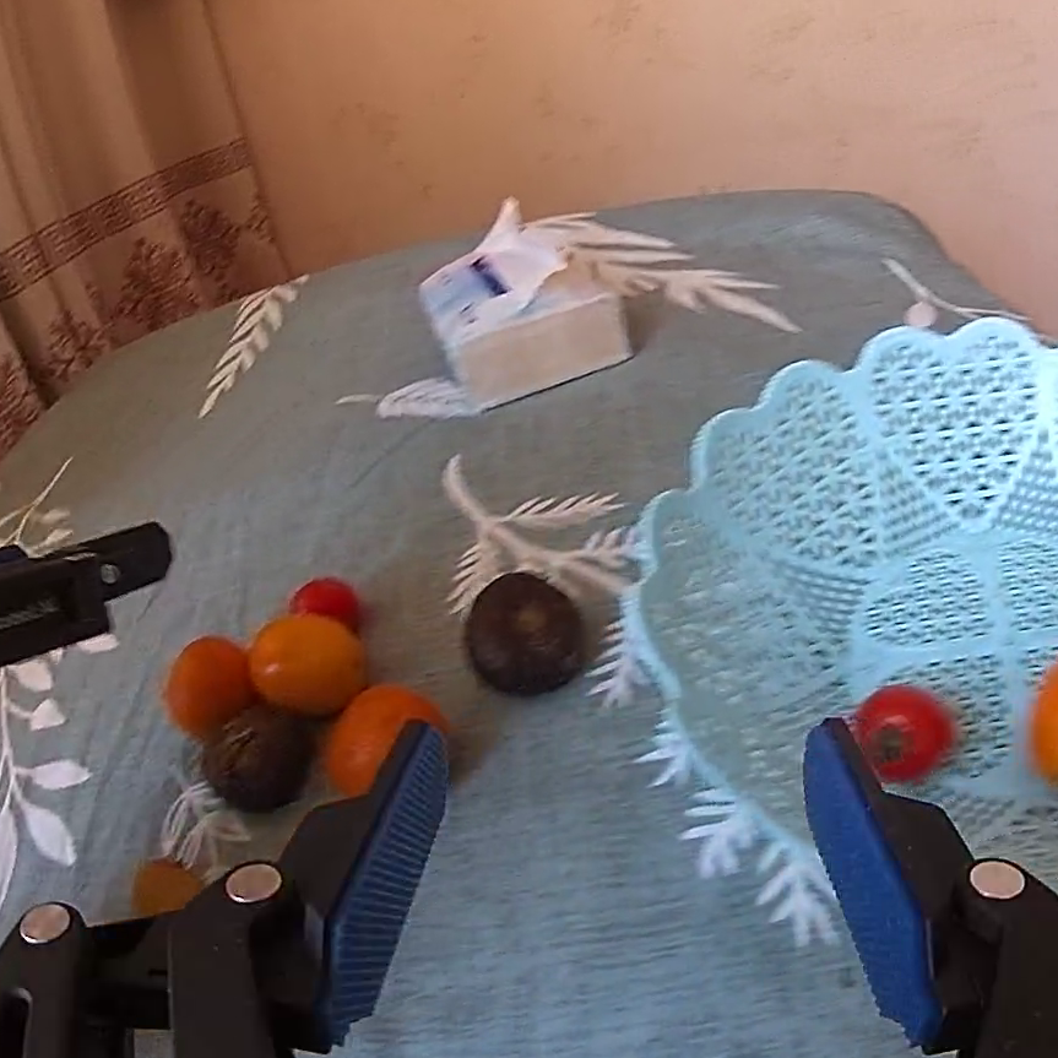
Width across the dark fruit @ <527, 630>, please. To grasp the dark fruit @ <527, 630>, the gripper must open about 0.039 m.
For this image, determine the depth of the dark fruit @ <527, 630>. The camera sees the dark fruit @ <527, 630> at a depth of 0.240 m.
